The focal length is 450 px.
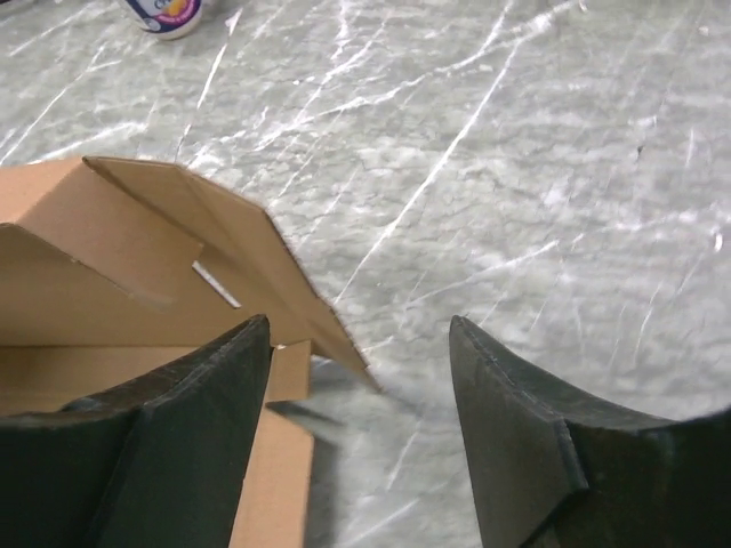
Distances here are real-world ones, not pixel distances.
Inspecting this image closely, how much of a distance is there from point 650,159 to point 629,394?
138 millimetres

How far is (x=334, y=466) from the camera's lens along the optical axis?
22.4cm

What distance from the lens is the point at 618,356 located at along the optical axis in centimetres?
22.4

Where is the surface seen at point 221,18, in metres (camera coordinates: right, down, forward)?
(-0.122, -0.202, 0.356)

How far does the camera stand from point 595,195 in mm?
258

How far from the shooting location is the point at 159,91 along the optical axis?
0.335 metres

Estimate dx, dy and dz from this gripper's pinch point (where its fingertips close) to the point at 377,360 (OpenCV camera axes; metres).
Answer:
(0.007, 0.029, 0.091)

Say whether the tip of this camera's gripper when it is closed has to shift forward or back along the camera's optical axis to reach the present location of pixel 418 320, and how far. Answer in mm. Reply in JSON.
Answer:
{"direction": "forward", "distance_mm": 96}

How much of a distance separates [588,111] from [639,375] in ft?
0.533

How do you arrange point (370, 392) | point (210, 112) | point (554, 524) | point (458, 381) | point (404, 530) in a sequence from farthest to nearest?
point (210, 112)
point (370, 392)
point (404, 530)
point (458, 381)
point (554, 524)

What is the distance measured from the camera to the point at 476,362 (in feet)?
0.369

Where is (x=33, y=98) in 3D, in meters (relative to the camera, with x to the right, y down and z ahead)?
(-0.270, -0.137, 0.352)

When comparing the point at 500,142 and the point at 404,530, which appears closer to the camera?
the point at 404,530

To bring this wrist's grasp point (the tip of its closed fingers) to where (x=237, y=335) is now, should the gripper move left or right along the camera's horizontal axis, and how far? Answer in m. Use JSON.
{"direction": "left", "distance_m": 0.032}

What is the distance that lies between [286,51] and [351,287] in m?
0.195

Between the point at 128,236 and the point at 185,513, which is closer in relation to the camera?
the point at 185,513

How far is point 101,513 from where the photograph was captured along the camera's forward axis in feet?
0.211

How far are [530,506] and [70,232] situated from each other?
0.400 feet

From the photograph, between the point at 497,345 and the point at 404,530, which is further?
the point at 404,530

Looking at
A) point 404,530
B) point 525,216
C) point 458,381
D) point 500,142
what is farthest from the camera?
point 500,142

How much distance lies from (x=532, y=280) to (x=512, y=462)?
0.572 ft

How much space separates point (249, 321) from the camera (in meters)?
0.137

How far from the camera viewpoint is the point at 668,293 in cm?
23.2

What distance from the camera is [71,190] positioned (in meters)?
0.116

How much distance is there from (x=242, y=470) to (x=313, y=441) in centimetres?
9.3

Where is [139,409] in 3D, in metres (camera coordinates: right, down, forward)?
(-0.038, 0.022, 0.073)

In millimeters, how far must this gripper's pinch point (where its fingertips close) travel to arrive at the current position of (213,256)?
56
